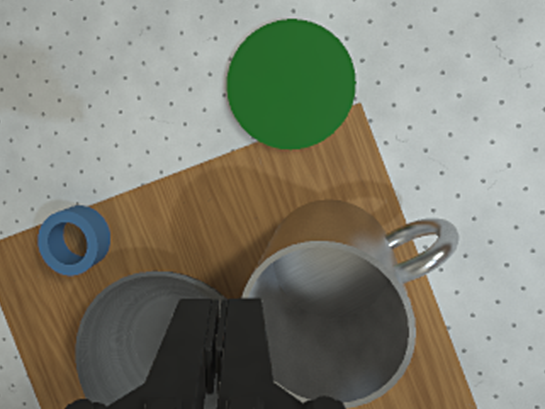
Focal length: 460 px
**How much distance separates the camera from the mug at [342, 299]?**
31.2cm

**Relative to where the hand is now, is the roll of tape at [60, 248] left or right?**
Left

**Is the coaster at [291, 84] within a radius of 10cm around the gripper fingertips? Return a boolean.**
False

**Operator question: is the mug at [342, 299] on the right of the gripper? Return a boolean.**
True

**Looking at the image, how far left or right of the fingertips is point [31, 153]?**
16.3cm to the left

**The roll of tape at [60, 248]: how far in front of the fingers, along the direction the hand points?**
21.1cm

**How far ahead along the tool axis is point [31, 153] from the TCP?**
23.2cm

